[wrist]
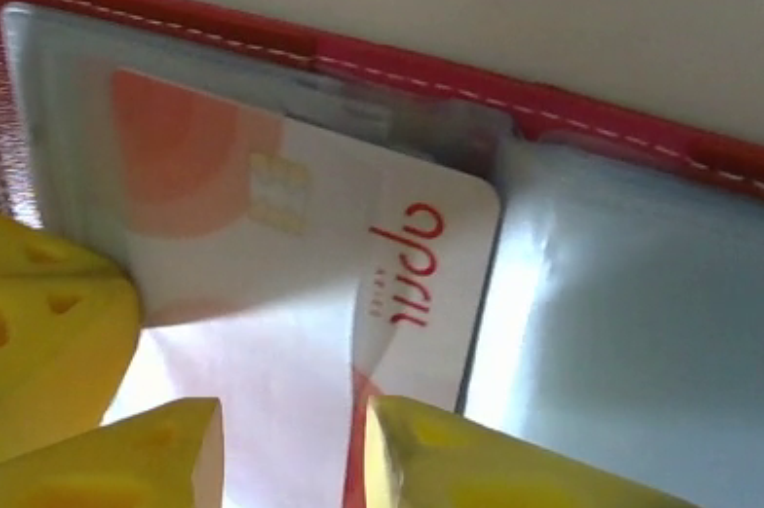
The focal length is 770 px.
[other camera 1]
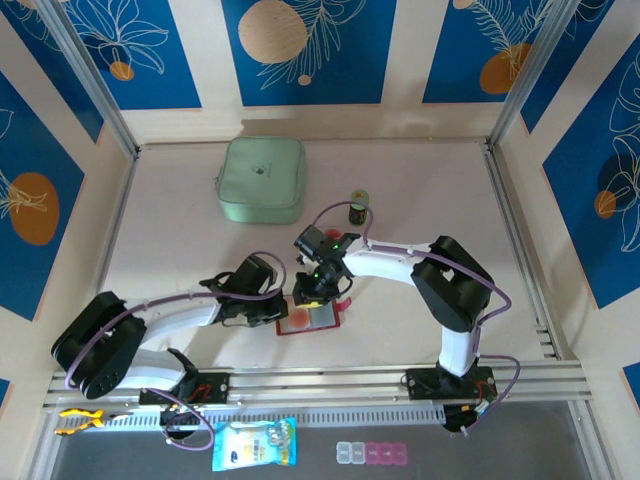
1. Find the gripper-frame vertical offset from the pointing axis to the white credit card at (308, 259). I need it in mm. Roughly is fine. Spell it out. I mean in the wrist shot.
Up fifteen millimetres.
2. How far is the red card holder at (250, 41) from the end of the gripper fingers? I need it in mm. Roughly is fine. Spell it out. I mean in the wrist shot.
Forty-nine millimetres.
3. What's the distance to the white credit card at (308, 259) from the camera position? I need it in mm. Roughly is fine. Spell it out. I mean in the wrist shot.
One hundred two millimetres.
